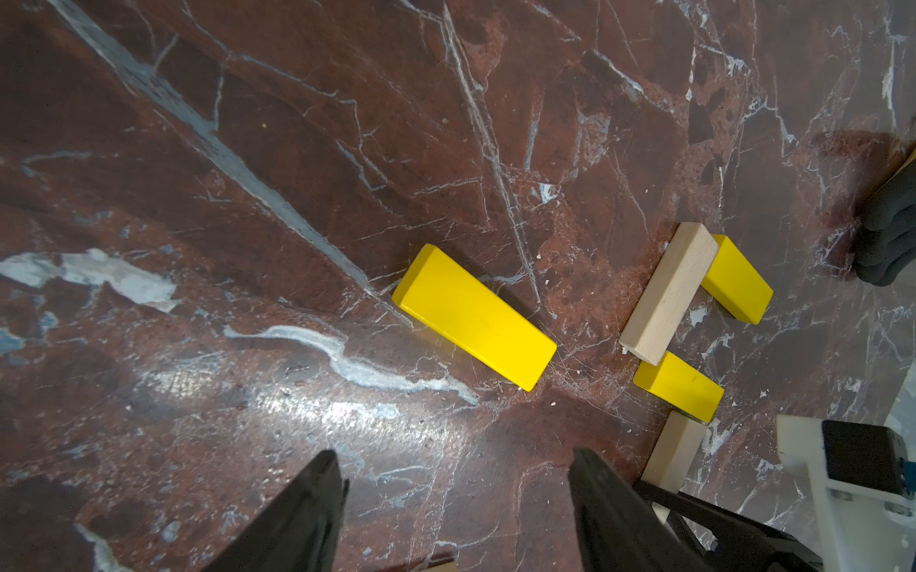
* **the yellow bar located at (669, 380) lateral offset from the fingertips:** right 15 centimetres
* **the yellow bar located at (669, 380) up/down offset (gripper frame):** down 7 centimetres
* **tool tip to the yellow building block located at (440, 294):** 7 centimetres
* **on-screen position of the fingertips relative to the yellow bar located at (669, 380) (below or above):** below
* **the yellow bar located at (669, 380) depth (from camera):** 23 centimetres
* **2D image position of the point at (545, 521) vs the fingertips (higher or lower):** lower
